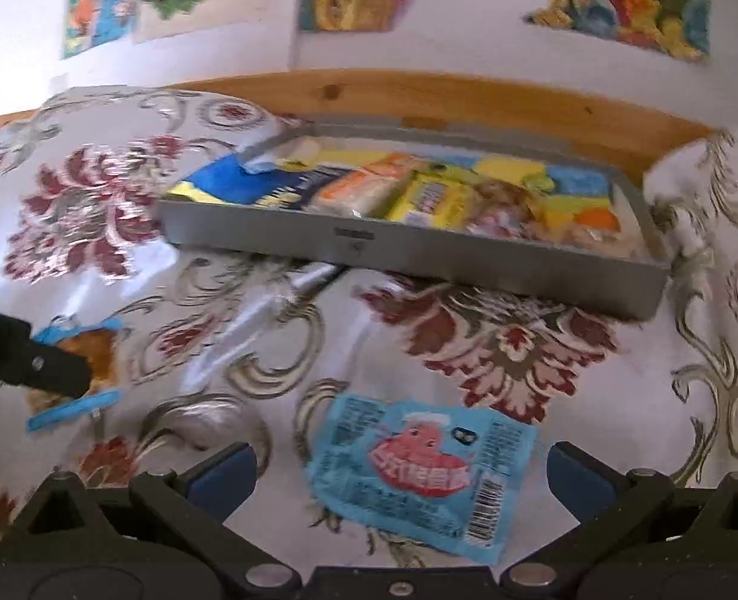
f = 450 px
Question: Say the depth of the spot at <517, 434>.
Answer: Approximately 17.7 centimetres.

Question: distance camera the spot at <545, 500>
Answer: Maybe 15.9 centimetres.

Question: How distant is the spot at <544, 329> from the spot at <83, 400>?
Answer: My estimate is 24.4 centimetres.

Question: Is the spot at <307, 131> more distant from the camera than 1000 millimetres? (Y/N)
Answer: N

